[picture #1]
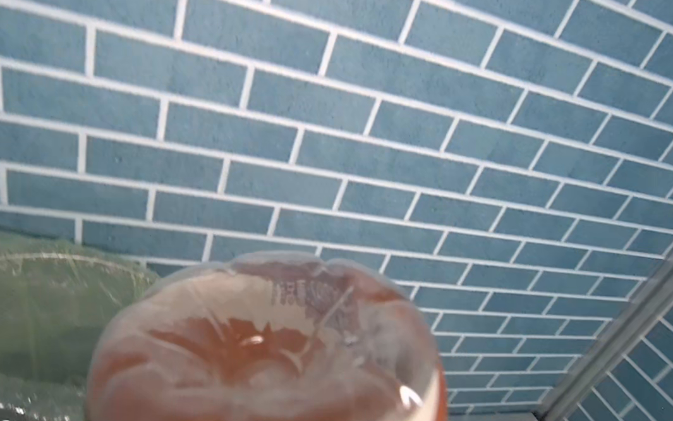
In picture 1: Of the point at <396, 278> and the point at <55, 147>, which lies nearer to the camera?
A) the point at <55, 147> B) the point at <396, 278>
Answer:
A
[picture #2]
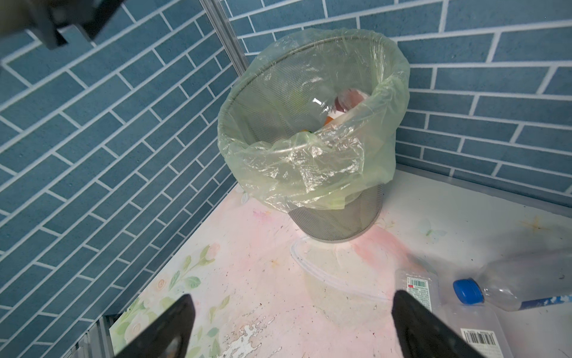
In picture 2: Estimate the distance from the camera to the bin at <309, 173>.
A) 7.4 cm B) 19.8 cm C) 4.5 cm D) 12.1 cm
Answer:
B
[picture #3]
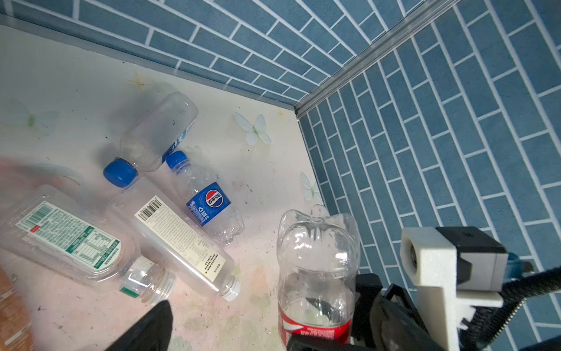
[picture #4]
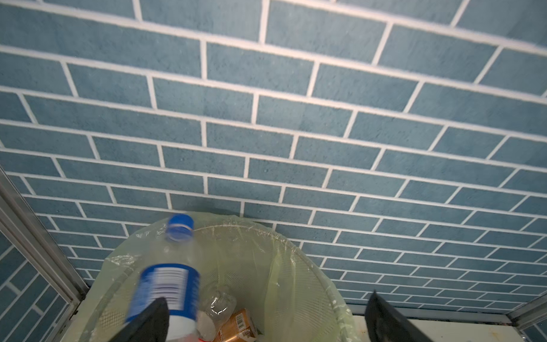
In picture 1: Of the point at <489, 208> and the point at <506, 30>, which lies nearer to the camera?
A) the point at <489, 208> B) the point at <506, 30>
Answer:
B
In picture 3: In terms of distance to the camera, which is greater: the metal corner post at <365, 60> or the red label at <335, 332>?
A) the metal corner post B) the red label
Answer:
A
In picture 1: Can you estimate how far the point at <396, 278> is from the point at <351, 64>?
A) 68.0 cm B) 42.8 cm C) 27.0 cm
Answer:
C
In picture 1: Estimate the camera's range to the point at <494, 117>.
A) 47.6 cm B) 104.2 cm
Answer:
A
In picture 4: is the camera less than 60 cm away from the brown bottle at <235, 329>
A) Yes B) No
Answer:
A
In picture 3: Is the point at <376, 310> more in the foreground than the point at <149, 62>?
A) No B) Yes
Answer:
B
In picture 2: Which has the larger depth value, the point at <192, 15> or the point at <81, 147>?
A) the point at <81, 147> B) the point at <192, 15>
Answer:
B
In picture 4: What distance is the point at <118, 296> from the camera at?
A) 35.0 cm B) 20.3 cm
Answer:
B
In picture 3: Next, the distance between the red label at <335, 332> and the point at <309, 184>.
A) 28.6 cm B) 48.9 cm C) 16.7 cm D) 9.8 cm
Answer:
B
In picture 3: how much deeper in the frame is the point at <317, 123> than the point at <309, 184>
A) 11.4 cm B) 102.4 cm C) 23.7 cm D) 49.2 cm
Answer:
A
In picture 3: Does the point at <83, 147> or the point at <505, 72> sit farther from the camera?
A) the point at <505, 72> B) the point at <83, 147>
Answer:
A
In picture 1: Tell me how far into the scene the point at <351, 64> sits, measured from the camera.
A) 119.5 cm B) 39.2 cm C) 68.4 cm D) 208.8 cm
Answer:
B
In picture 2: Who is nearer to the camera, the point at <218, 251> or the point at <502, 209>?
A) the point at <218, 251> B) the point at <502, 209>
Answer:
B
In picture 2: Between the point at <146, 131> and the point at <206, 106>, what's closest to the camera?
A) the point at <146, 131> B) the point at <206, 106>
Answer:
A
